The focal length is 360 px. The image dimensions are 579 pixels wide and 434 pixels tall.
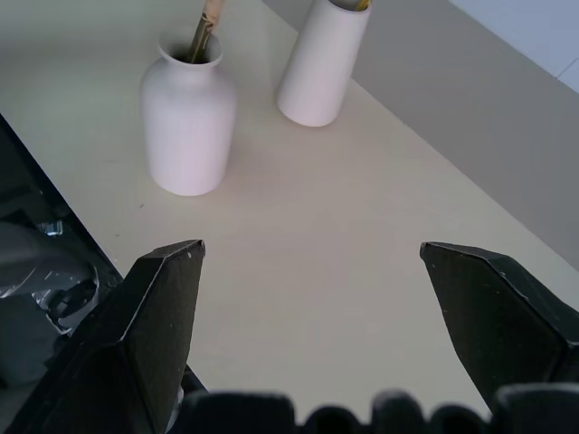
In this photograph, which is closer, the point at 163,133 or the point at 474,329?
the point at 474,329

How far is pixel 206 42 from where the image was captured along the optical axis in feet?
0.875

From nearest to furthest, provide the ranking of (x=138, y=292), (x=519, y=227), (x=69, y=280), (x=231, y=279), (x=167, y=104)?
(x=138, y=292) → (x=167, y=104) → (x=231, y=279) → (x=519, y=227) → (x=69, y=280)

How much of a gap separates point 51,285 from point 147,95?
450mm

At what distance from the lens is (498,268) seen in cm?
7.3

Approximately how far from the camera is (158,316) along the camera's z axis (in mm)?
69

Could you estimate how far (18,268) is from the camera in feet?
1.564

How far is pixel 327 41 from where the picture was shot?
360mm

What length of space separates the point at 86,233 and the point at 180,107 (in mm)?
162

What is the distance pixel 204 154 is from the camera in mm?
310

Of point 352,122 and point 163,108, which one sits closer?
point 163,108

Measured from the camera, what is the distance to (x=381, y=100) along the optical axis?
51.3 centimetres

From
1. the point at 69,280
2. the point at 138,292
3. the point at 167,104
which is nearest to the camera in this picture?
the point at 138,292

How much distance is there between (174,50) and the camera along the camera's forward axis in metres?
0.267

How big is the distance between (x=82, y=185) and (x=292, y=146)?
0.734ft

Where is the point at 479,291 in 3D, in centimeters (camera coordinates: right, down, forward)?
(4.3, 1.7, 7.8)

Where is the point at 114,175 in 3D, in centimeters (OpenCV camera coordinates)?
(-16.4, -3.8, 34.6)

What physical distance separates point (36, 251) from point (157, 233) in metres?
0.292

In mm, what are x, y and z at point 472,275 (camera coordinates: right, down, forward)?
(42, 13, 79)

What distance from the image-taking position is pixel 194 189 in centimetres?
34.6

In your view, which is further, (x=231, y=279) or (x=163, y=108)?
(x=231, y=279)

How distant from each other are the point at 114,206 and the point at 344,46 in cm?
27.5
